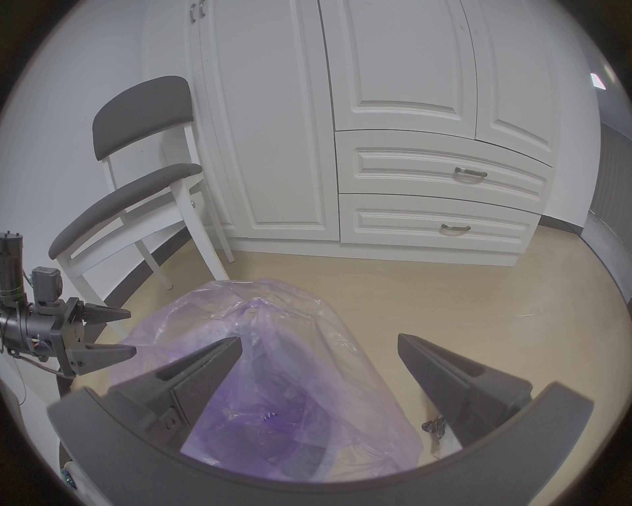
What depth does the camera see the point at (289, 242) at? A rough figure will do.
It's roughly 70cm from the lens.
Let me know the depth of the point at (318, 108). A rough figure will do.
The camera is 37cm from the point at (318, 108).
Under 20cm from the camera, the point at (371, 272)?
no
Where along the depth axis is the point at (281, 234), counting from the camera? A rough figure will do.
I'd estimate 67cm.
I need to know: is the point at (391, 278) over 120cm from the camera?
no
